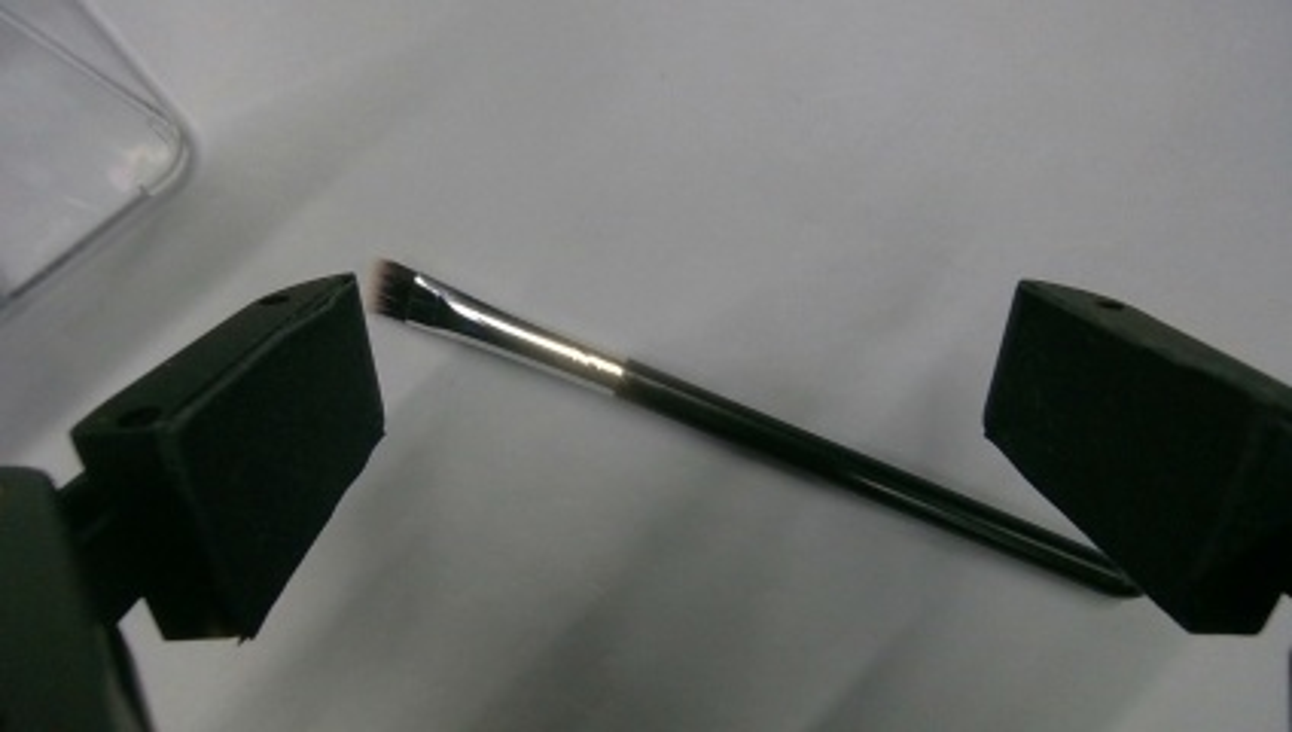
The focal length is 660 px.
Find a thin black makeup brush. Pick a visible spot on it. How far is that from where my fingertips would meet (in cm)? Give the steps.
Where the fingertips would meet: pixel (675, 337), depth ~ 10.8 cm
Thin black makeup brush: pixel (717, 419), depth ~ 12.1 cm
Ahead = object depth - fingertip depth = 12.1 - 10.8 = 1.3 cm
Right of the fingertips ~ 0.8 cm
Down from the fingertips ~ 1.4 cm
Total distance = sqrt(ahead**2 + right**2 + down**2) = sqrt(1.3**2 + 0.8**2 + 1.4**2) = 2.1 cm
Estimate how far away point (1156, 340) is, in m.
0.070
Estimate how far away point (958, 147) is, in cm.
12.9
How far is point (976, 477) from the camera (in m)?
0.123
